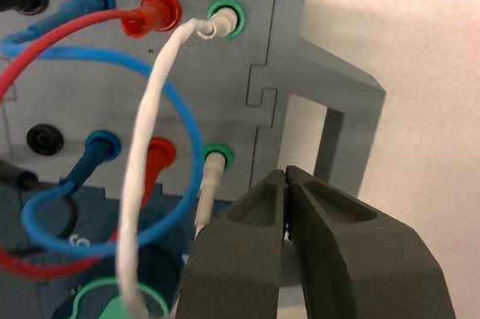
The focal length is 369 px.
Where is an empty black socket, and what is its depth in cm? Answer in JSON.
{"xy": [43, 138], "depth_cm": 15.7}
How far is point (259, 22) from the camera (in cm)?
14.1
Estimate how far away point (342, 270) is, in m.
0.07
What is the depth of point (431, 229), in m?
0.29
